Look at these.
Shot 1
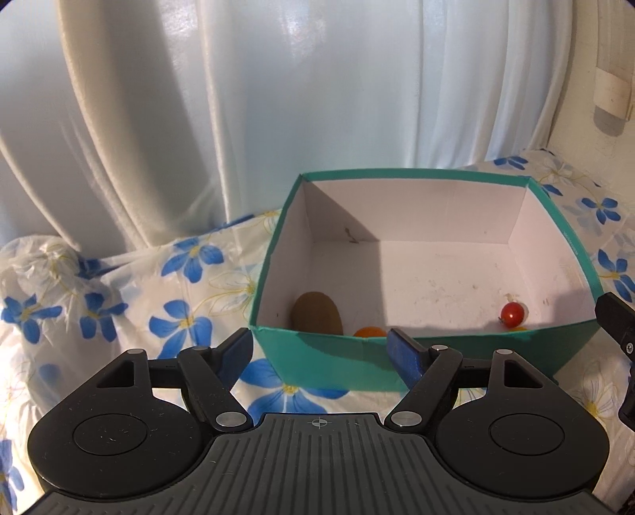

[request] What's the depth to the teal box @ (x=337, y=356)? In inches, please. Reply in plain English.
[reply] Roughly 7.8 inches from the viewpoint.
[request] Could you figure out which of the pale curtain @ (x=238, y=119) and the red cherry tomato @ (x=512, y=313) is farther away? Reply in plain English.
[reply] I'd go with the pale curtain.
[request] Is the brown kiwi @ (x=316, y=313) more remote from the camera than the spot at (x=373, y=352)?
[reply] yes
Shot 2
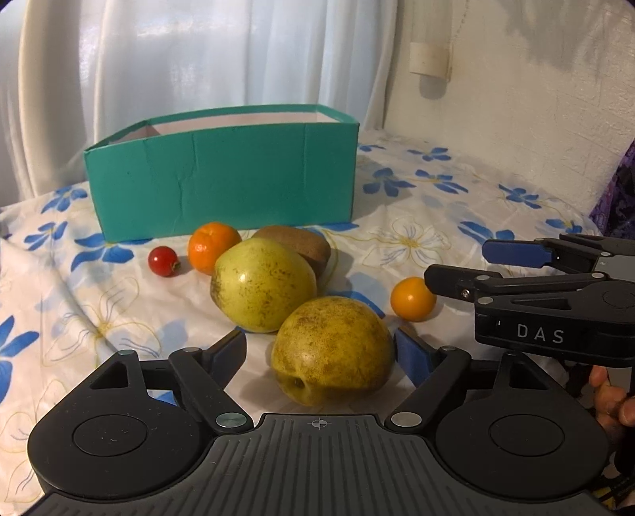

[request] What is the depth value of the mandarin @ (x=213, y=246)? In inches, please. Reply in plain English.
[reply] Approximately 8.7 inches.
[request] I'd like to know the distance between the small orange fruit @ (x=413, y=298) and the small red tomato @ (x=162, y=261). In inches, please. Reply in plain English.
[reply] approx 7.8 inches
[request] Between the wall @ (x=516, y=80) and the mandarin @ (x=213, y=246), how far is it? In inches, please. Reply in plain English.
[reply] My estimate is 26.2 inches.
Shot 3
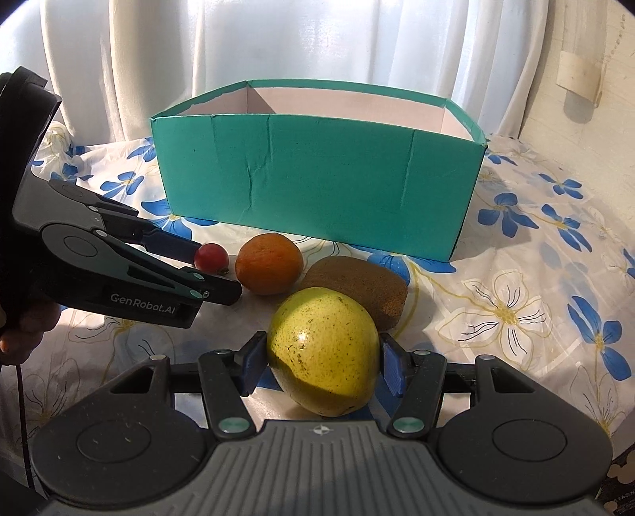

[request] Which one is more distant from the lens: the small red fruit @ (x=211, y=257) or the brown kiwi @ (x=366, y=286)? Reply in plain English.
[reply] Probably the small red fruit.
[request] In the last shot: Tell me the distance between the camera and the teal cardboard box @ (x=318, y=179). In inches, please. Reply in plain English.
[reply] Its depth is about 8.6 inches.
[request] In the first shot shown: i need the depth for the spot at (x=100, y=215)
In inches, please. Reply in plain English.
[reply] The depth is 14.0 inches.
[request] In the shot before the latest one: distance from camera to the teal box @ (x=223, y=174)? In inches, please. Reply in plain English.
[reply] Depth: 10.3 inches.
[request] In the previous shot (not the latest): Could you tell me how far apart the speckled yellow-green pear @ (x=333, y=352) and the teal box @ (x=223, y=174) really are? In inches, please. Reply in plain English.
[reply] 8.3 inches or so.
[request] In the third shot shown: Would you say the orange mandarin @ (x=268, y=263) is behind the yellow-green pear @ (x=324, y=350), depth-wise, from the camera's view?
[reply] yes
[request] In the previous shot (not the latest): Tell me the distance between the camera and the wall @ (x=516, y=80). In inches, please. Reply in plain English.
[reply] Depth: 17.1 inches.
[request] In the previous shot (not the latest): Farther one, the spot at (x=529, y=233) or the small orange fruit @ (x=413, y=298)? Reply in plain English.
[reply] The spot at (x=529, y=233) is further away.
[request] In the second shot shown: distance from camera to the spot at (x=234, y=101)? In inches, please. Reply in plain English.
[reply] 20.5 inches from the camera.
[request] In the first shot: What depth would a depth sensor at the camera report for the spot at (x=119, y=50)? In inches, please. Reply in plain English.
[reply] Close to 8.2 inches.
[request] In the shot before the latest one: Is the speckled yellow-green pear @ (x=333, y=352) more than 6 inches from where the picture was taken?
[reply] no
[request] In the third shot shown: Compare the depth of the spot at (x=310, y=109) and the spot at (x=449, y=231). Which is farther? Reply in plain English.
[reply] That would be the spot at (x=310, y=109).
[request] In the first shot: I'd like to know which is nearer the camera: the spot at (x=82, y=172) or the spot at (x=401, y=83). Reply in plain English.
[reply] The spot at (x=82, y=172).
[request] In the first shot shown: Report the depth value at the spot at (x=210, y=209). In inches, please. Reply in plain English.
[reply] Around 16.1 inches.
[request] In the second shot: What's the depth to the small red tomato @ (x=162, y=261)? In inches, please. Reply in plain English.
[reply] 8.9 inches.
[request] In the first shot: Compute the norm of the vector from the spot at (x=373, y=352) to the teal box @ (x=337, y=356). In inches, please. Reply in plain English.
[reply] It's about 1.1 inches.
